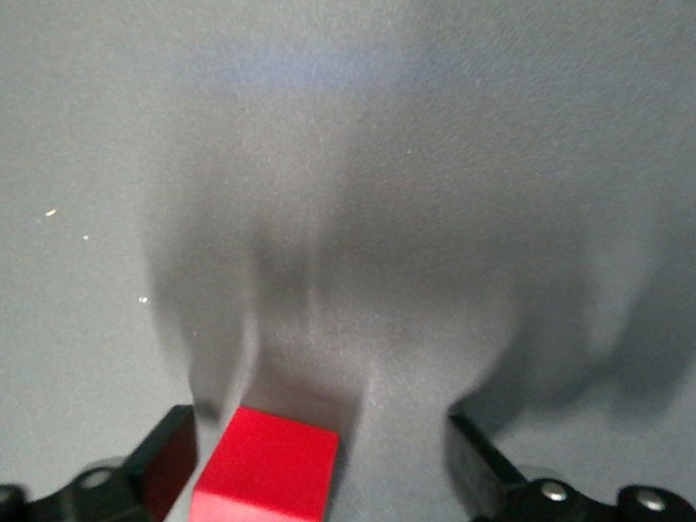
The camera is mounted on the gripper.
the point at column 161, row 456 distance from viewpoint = 12.4 cm
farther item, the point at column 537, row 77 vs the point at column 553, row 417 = the point at column 553, row 417
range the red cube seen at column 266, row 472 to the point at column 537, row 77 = 12.2 cm
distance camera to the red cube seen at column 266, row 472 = 12.2 cm
